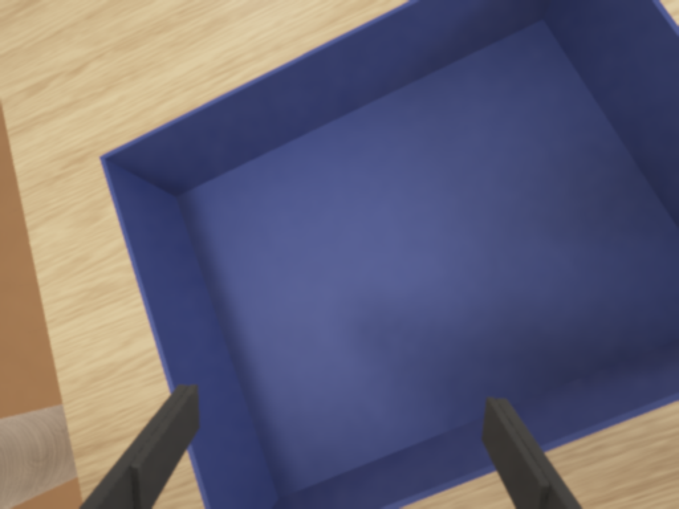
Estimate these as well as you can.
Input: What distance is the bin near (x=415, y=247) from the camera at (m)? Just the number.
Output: 0.274
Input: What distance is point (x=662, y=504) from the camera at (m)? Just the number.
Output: 0.229
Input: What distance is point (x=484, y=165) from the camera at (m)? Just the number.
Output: 0.275
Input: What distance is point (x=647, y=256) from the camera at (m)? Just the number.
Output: 0.249
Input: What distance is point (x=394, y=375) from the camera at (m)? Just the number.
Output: 0.262
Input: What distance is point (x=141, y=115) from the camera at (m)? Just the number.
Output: 0.333
